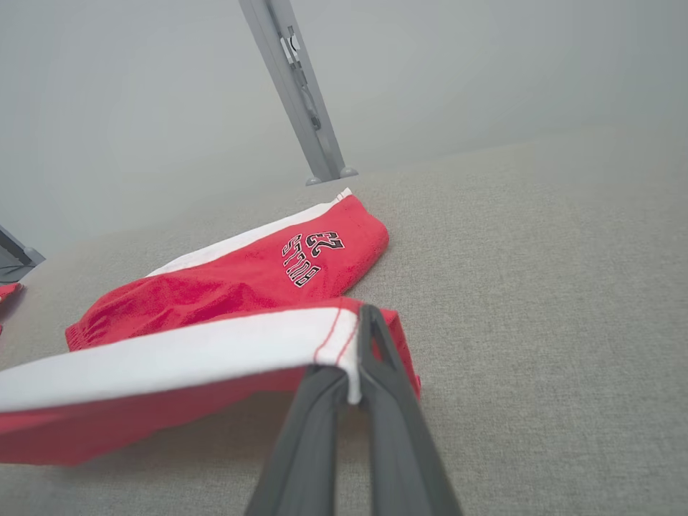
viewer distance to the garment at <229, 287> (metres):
0.301
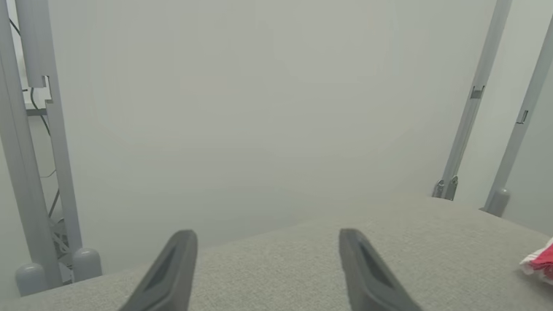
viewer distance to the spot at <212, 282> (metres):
0.301
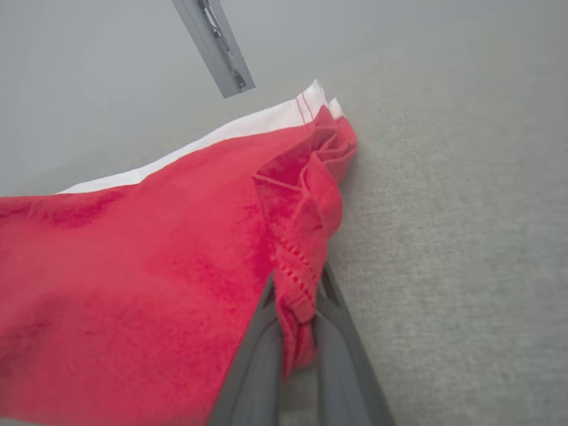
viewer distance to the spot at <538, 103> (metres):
0.136
